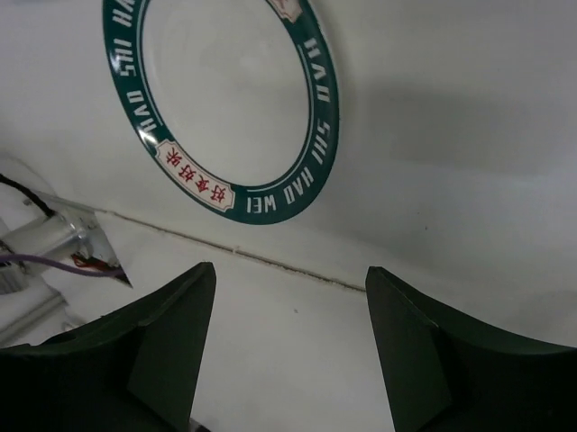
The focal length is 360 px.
> How far into the scene is the spot at (553, 341), counting from the camera? Use centimetres. A rough figure will do. Leave out the unit.
20
> Find the real distance, not the image one, between the spot at (180, 400) and the spot at (68, 335). Use centimetres. A rough figure will do. Leave out the unit.
4
> the camera and the spot at (525, 150) more than 20 centimeters apart?
nope
> Judging from the image, how far is the spot at (553, 341) from the spot at (480, 240)? Use centimetres. A rough figure will do. Leave out the unit.
7
> In the actual world, the spot at (483, 402) is how far from the spot at (525, 150)? Use centimetres. A rough figure will do. Leave out the unit.
13
